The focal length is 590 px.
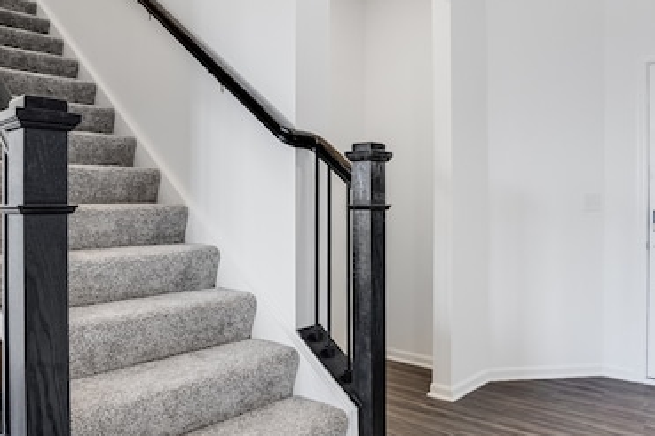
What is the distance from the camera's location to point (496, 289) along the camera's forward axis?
3790mm

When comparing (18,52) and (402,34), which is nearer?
(18,52)

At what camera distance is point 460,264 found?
3.49 metres

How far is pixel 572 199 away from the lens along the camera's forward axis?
150 inches

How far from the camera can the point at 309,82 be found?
249cm

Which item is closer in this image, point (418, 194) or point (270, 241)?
point (270, 241)

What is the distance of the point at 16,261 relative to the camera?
119 centimetres

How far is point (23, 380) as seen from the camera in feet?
3.89

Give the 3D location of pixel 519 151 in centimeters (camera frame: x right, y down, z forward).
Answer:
(126, -44, 379)

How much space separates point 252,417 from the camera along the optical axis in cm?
215

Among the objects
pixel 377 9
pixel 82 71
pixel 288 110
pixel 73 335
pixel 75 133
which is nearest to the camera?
pixel 73 335

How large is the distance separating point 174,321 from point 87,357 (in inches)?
13.2

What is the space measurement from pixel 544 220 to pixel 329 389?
2185 millimetres

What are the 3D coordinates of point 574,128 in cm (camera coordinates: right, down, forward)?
(163, -59, 379)

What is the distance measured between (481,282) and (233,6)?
2.20 meters

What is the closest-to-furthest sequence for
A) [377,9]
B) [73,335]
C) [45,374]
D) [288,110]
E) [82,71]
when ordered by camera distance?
[45,374]
[73,335]
[288,110]
[82,71]
[377,9]

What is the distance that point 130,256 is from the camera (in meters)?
2.47

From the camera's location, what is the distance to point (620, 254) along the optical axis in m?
3.74

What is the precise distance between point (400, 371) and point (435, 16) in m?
2.33

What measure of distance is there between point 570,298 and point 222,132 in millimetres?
2511

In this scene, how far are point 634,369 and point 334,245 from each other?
2117 mm

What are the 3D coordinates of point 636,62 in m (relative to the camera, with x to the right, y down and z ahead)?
(1.99, -1.00, 3.67)

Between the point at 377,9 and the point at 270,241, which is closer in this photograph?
the point at 270,241
